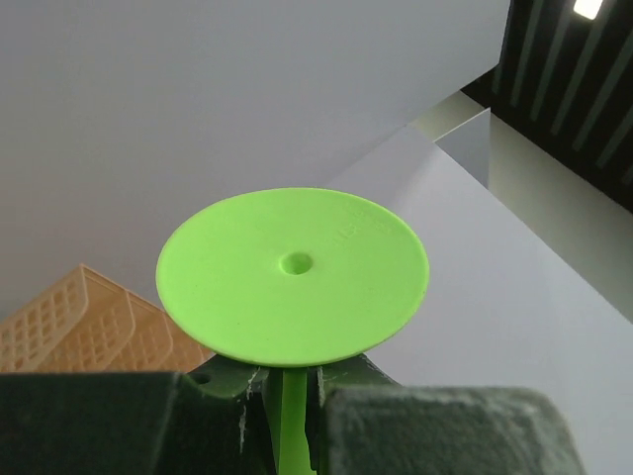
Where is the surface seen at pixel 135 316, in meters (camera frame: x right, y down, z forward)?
(-0.297, 0.120, 0.612)

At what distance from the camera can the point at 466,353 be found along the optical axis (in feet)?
2.347

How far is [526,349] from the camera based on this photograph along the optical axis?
2.270ft

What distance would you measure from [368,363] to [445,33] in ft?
2.902

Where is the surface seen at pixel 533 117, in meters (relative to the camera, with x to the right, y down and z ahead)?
(1.219, -0.710, 2.188)

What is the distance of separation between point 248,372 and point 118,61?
574 millimetres

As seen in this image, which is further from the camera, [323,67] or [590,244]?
[590,244]

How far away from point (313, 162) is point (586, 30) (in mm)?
1598

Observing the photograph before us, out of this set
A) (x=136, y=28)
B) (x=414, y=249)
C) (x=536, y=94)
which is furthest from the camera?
(x=536, y=94)

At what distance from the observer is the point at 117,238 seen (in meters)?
0.716

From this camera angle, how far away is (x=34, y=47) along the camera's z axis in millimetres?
457

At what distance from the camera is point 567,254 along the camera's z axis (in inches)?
75.65

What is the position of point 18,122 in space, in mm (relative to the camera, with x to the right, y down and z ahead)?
(-399, -156, 500)

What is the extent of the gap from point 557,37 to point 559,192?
0.776 m

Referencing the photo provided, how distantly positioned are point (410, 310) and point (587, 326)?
2.476ft

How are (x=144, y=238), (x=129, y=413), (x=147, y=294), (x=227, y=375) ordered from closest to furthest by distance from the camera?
1. (x=129, y=413)
2. (x=227, y=375)
3. (x=144, y=238)
4. (x=147, y=294)

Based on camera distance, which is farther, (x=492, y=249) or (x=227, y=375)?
(x=492, y=249)

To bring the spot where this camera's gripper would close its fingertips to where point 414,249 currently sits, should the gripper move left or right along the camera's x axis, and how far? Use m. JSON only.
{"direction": "right", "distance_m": 0.035}

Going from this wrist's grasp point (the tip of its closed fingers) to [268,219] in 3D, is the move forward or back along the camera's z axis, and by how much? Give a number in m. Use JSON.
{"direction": "back", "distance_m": 0.026}

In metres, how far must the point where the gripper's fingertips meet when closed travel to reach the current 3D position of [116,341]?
0.480

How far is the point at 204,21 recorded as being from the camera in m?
0.535

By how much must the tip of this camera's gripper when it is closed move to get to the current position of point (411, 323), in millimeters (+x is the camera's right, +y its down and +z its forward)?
(188, 138, 614)

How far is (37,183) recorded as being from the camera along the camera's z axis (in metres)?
0.567

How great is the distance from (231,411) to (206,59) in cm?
62.8

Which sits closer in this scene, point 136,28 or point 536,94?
point 136,28

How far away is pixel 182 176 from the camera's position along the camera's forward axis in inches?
27.52

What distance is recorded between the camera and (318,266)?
0.349 ft
